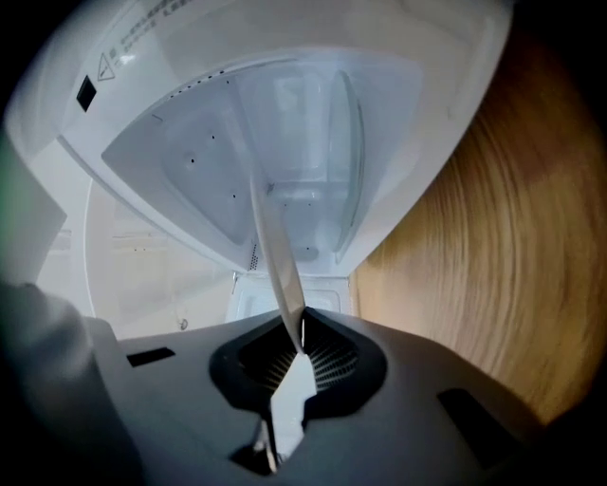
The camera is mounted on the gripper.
Question: How far apart are the spot at pixel (x=320, y=206) and the spot at pixel (x=360, y=279) in real space, point to point?
A: 102 millimeters
B: 414 millimeters
C: 206 millimeters
Answer: C

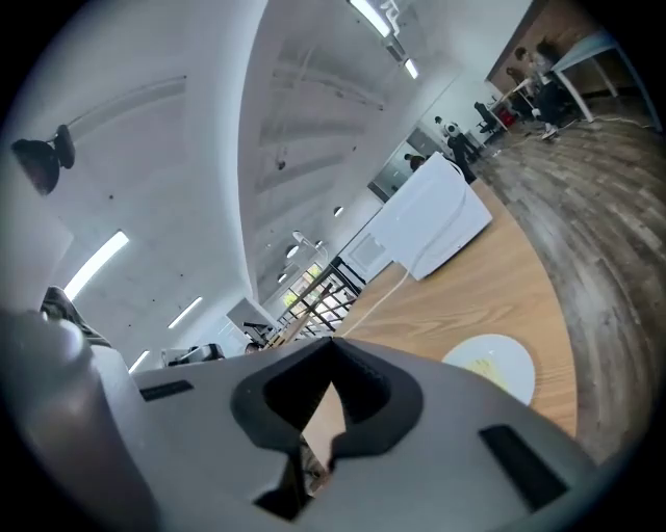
Question: How far apart are the spot at pixel (x=372, y=251) and the spot at pixel (x=225, y=220) in real space, point to point?
A: 5272 millimeters
B: 1675 millimeters
C: 2455 millimeters
D: 3597 millimeters
Answer: C

